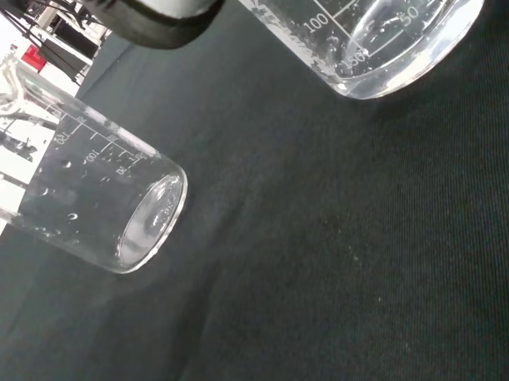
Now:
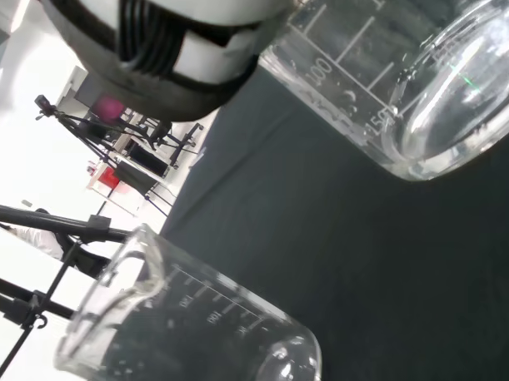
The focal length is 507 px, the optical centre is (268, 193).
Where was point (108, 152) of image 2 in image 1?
[31, 28]
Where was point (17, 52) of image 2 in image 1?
out of view
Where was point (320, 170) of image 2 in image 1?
[219, 31]
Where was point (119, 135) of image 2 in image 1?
[43, 9]
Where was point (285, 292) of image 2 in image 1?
[173, 144]
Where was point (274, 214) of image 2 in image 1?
[174, 75]
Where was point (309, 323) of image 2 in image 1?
[188, 167]
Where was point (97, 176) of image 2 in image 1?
[20, 55]
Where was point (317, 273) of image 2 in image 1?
[201, 124]
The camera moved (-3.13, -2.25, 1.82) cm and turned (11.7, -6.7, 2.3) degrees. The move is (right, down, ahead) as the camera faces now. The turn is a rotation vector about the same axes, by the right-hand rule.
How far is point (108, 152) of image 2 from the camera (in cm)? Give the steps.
Match in image 1: (31, 28)
Lens distortion: small
Without the rotation = (31, 28) rotated by (-11.7, 6.7, -2.3) degrees = (104, 149)
Disparity in x = 104 - 108 = -4 px, too small to triangulate
Depth ≈ 475.6 cm
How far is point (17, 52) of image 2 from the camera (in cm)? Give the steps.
Match in image 1: out of view, so can't triangulate
Depth ≈ 520.7 cm
